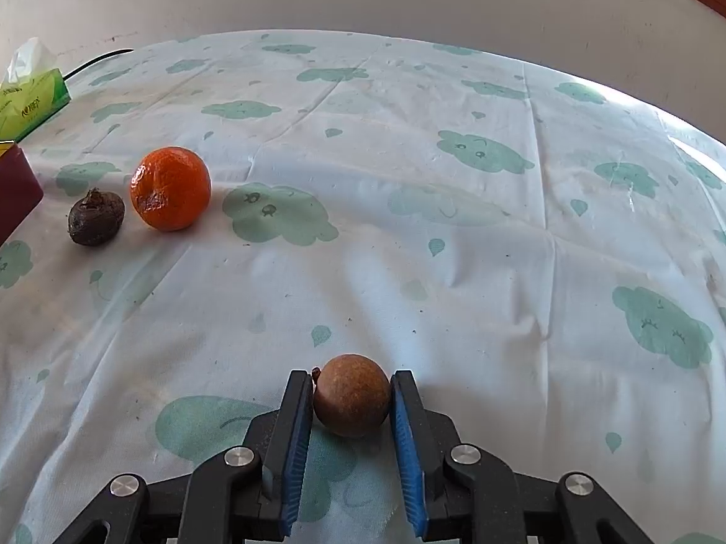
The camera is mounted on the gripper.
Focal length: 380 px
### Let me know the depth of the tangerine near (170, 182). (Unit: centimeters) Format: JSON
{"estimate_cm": 16.2}

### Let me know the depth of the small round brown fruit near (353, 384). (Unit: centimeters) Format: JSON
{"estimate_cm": 10.9}

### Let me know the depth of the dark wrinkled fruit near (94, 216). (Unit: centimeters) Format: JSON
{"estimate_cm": 17.0}

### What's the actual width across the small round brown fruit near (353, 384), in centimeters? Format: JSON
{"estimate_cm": 2.3}

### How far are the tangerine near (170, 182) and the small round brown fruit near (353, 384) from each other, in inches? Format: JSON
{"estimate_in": 5.0}

